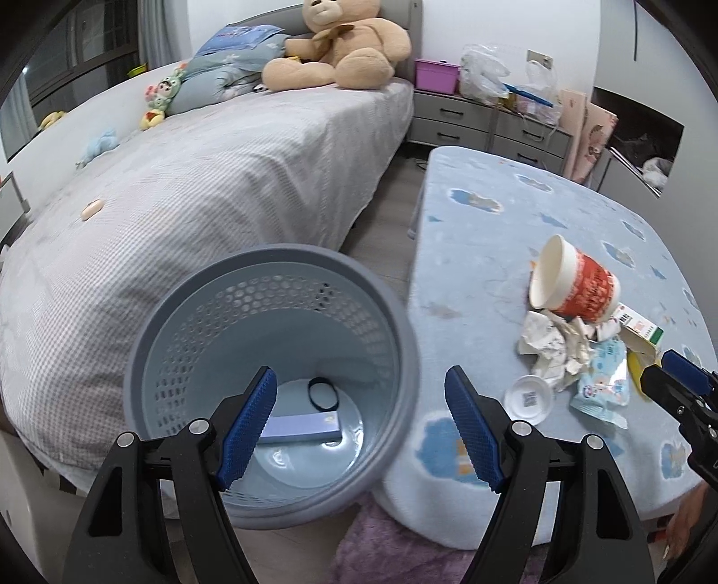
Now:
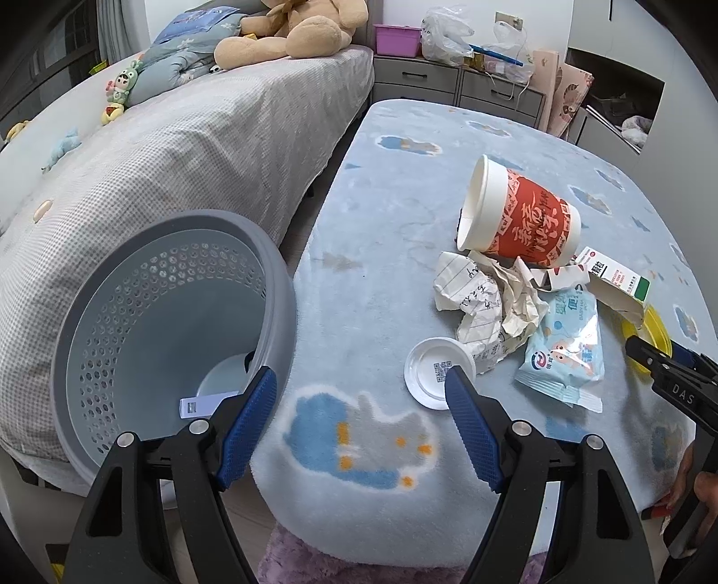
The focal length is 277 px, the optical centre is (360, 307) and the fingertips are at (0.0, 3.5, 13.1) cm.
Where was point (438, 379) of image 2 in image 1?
[525, 405]
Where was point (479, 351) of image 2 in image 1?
[552, 385]
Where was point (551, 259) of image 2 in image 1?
[598, 317]
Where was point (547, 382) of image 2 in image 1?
[592, 407]
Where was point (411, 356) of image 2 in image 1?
[510, 389]
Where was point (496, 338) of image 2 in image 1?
[562, 375]
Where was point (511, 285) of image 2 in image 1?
[572, 337]
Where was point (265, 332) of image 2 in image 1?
[396, 367]
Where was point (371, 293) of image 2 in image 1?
[472, 338]
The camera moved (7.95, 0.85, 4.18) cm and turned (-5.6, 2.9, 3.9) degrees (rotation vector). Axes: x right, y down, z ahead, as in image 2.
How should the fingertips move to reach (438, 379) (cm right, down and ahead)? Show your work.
Match in image 1: (525, 405)
Lens distortion: too large to triangulate
Estimated depth ≈ 15.5 cm
Right of the camera ≈ 4.6 cm
Down from the camera ≈ 4.3 cm
From the fingertips = (right, down, depth) - fingertips = (4.6, 4.3, 15.5) - (0.0, 3.5, 13.1) = (4.6, 0.8, 2.4) cm
Would the fingertips close on that exact spot? no
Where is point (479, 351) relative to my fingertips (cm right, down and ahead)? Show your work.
Match in image 1: (552, 385)
Lens distortion: too large to triangulate
Estimated depth ≈ 14.4 cm
Right of the camera ≈ 6.7 cm
Down from the camera ≈ 2.5 cm
From the fingertips = (right, down, depth) - fingertips = (6.7, 2.5, 14.4) - (0.0, 3.5, 13.1) = (6.7, -1.0, 1.3) cm
Would the fingertips close on that exact spot? no
